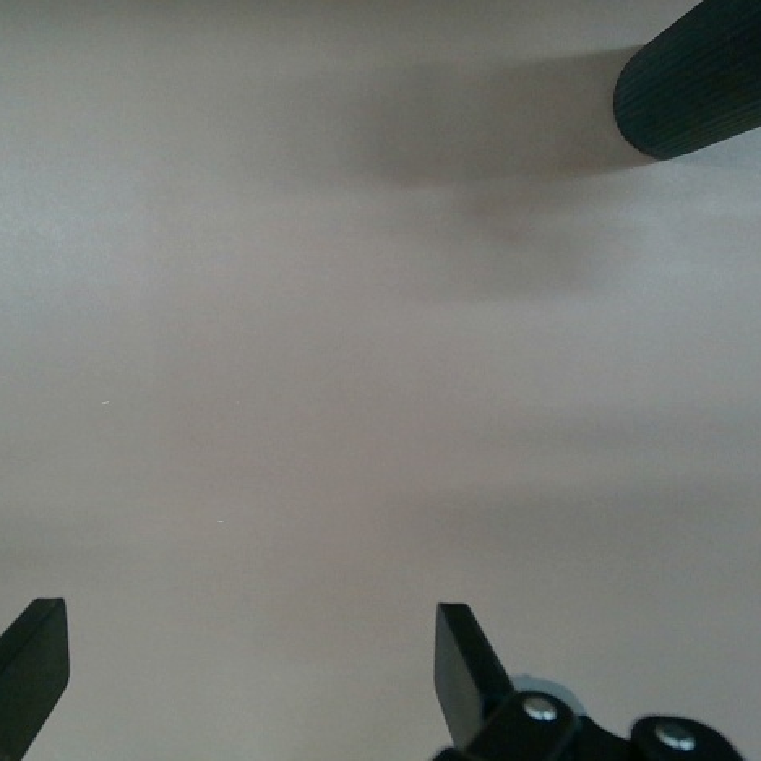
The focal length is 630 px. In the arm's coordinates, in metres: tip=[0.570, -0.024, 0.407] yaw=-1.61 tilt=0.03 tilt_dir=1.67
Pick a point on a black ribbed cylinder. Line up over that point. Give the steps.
Black ribbed cylinder: at (729, 70)
Where the gripper would land: (296, 402)
Error right in the picture ≈ 0.271 m
Error up in the picture ≈ 0.224 m
Picture right, in the arm's axes = (cos(yaw), sin(yaw)) = (cos(-1.61), sin(-1.61)) = (-0.039, -0.999)
Picture up, in the arm's axes = (-sin(yaw), cos(yaw)) = (0.999, -0.039)
Move = error right * picture right + error up * picture up = 0.271 * (-0.039, -0.999) + 0.224 * (0.999, -0.039) = (0.213, -0.279) m
Target = tip + move = (0.570, -0.024) + (0.213, -0.279) = (0.783, -0.303) m
Length of the move = sqrt(0.213^2 + (-0.279)^2) = 0.351 m
Lined up before the move (within 0.02 m)? 0.351 >= 0.02, so no
